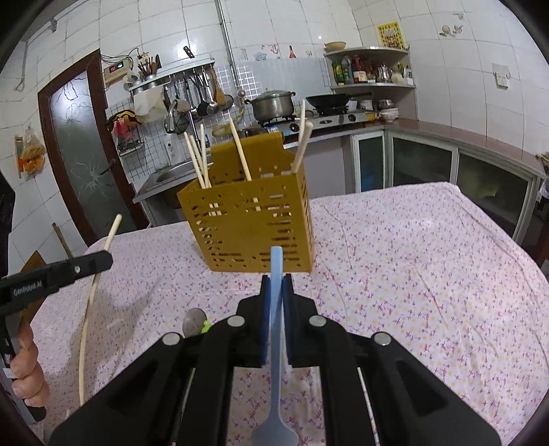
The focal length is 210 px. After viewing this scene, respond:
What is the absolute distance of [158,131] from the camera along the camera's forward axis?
46.45 inches

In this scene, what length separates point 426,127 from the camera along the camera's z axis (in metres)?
1.032

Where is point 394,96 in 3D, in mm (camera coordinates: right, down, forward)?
(1069, -1159, 1417)

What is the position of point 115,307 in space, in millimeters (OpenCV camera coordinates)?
(-265, 137, 258)

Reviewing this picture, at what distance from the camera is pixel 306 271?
0.267 metres

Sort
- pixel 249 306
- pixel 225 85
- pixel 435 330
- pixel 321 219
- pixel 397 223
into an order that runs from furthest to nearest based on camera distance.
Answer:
pixel 225 85 > pixel 321 219 > pixel 397 223 > pixel 435 330 > pixel 249 306

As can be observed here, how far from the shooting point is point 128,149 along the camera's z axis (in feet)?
3.273

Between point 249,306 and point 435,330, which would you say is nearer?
point 249,306

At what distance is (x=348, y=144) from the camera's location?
1.158m

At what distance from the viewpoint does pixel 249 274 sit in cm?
28.4

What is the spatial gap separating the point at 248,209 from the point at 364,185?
4.209 ft

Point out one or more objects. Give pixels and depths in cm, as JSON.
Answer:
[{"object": "blue spoon", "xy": [276, 309], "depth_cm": 10.6}]

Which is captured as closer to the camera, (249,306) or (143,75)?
(249,306)

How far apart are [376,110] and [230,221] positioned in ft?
6.146

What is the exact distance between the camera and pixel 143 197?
2.684ft

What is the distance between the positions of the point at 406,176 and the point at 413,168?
0.094 metres

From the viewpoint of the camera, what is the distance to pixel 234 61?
1.137m

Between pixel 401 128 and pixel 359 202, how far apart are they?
1.067 meters
